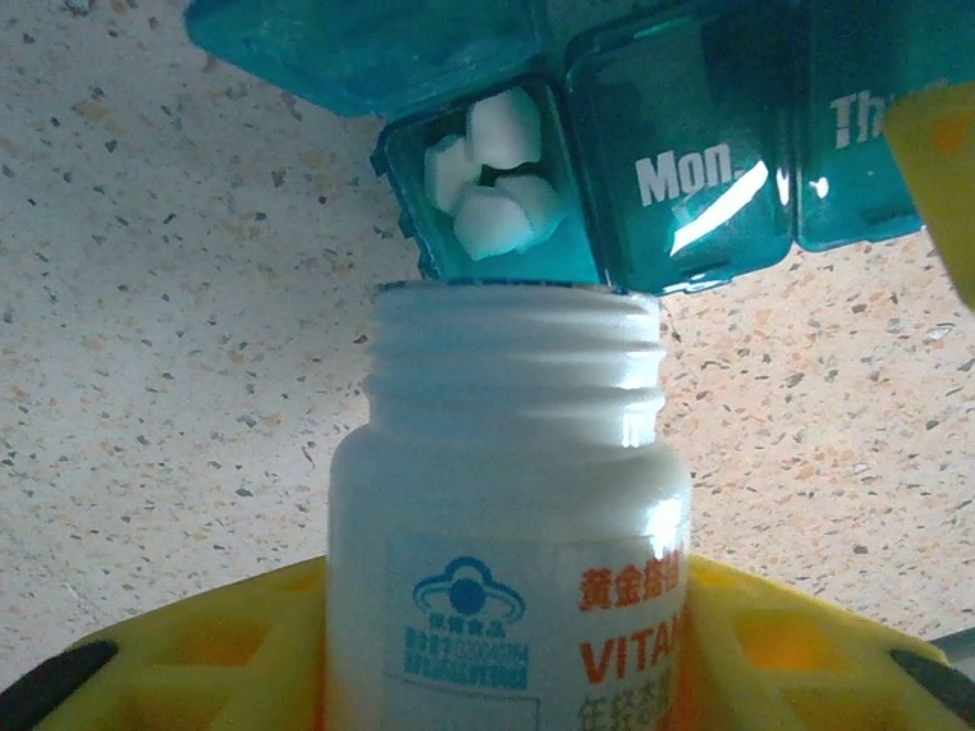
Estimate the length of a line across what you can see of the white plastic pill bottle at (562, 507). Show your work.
Actual size: about 3.7 cm
Edge pixels: (329, 507), (689, 507)
Size in the image = 689 - 329 = 360 px
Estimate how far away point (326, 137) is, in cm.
10.5
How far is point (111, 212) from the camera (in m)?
0.114
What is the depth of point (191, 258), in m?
0.119
